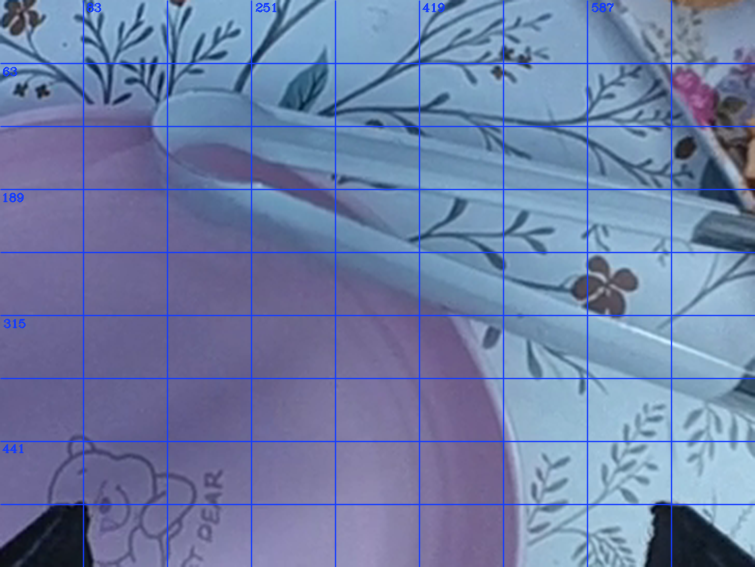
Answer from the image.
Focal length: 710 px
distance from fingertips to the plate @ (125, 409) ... 94mm
